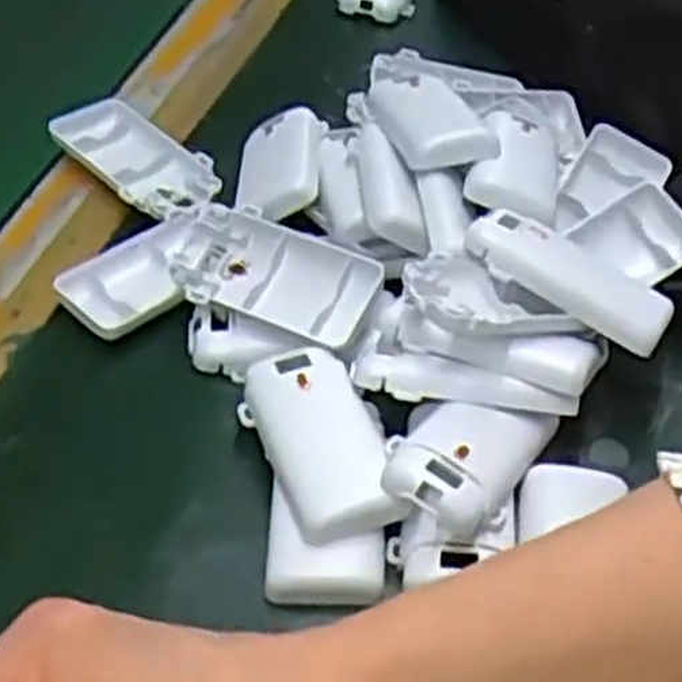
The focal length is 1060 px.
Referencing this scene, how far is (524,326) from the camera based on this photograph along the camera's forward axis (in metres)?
0.430

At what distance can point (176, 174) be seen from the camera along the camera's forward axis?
22.32 inches

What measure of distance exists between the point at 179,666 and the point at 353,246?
28.4cm

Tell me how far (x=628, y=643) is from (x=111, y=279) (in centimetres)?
30.9

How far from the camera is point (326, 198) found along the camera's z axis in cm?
51.9

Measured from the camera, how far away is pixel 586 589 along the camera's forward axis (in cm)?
26.9

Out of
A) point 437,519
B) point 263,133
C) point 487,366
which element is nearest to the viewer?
point 437,519

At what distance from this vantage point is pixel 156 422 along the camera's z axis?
45.4cm

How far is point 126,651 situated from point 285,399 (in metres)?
0.196

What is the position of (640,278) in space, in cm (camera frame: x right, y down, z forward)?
(13.5, -2.8, 46.5)

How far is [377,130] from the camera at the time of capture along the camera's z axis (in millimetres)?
531

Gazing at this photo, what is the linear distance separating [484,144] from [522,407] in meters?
0.134

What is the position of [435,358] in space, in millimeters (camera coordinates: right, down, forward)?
(39, 7, 435)

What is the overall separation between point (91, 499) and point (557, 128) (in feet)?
1.075

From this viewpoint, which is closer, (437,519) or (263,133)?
(437,519)

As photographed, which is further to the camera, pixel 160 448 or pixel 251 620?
pixel 160 448

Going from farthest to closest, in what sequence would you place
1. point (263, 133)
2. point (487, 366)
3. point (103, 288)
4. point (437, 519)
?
1. point (263, 133)
2. point (103, 288)
3. point (487, 366)
4. point (437, 519)

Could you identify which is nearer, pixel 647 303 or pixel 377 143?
pixel 647 303

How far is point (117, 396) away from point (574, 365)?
0.195m

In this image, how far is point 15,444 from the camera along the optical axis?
0.440 metres

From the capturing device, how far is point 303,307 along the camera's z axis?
459 millimetres

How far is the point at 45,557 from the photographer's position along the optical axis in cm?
39.6

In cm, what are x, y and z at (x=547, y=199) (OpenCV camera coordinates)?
(9.7, -6.6, 49.1)
